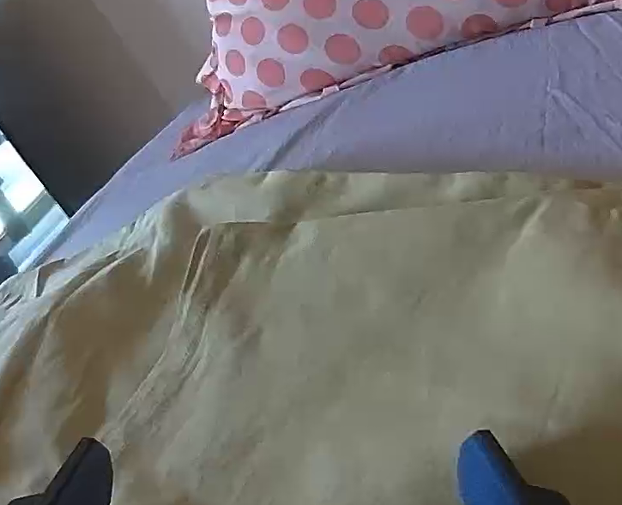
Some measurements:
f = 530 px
Input: Tell me how much more distant pixel (80, 398) is than pixel (356, 433). Give it in centimeters. Leave out the unit.
Output: 8.7
Input: Quick one: depth of pixel (143, 236) (centimeters)? Leave out the unit.
Output: 33.5
Input: Find the real distance, not the image one, between pixel (160, 30) and pixel (359, 469). Give it in centimeters. Leave out the unit.
Output: 75.3
Input: Depth of pixel (413, 33) from the viewer (centimeters)? Leave out the unit.
Output: 38.6
Input: Give me the depth of pixel (454, 393). Give it in centimeters. Leave out the unit.
Output: 15.2
